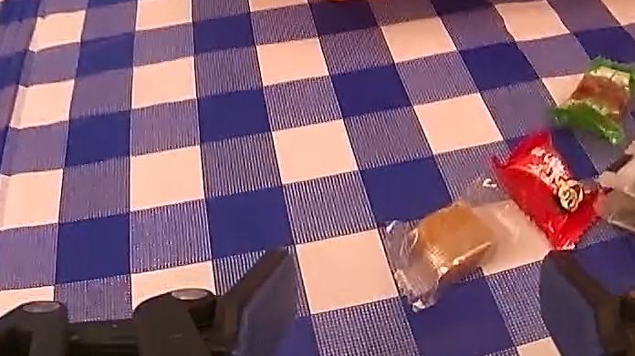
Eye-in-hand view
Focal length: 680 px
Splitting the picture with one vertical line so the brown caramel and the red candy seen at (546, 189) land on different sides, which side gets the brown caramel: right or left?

left

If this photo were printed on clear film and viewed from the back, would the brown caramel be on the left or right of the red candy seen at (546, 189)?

right

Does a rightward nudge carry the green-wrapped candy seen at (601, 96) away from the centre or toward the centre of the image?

away from the centre

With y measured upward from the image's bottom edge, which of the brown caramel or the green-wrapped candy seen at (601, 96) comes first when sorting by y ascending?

the brown caramel

